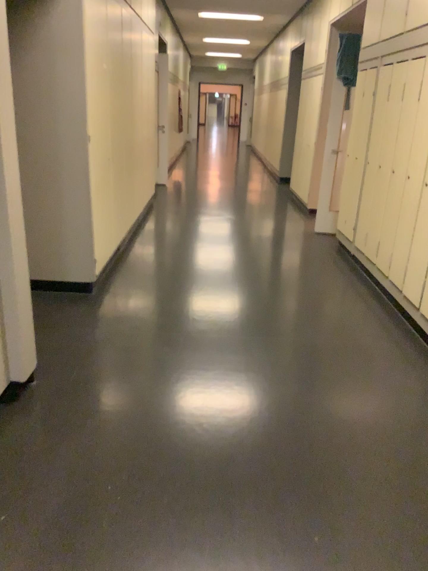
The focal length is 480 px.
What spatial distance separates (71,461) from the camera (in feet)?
6.35

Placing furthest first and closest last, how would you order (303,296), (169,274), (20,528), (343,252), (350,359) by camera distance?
(343,252), (169,274), (303,296), (350,359), (20,528)

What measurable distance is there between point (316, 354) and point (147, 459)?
1.32 m

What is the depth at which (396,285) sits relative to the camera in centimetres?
357

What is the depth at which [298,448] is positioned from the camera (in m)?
2.09

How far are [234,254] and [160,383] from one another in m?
2.34

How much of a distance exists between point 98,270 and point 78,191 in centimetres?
70

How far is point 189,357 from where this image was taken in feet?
9.25

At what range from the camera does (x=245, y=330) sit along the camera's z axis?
3176 millimetres

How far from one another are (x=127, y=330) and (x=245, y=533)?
65.9 inches

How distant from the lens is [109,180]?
4035mm

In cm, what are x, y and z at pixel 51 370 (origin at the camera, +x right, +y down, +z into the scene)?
(-88, 49, 258)

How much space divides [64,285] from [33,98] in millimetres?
1339

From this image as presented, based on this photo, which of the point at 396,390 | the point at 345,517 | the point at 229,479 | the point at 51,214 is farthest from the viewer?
the point at 51,214

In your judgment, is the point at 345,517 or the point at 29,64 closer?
the point at 345,517

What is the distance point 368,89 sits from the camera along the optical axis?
4.36 m

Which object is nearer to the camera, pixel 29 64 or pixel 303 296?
pixel 29 64

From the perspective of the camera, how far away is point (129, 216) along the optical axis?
16.1ft

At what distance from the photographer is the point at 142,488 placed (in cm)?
182

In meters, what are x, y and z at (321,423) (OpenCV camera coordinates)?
(0.51, 0.68, 2.25)

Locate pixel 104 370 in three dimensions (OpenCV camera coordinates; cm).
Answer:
(-60, 50, 262)

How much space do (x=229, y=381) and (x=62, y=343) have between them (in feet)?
3.45

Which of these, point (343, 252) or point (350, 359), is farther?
point (343, 252)
